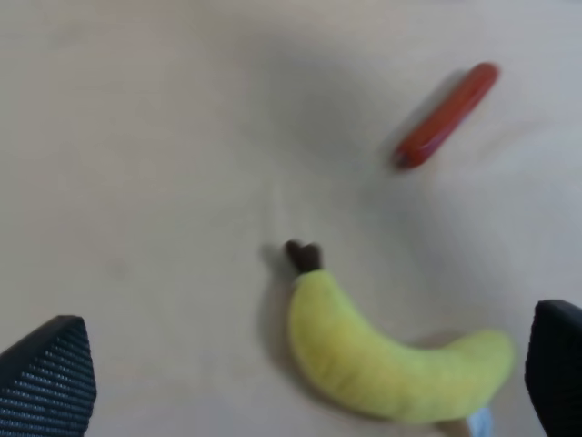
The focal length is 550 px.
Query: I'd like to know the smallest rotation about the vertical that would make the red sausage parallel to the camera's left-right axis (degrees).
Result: 51
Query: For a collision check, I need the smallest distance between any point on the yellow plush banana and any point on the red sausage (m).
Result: 0.139
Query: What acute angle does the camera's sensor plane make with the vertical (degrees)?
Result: 56
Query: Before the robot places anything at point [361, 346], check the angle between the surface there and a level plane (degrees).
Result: 5
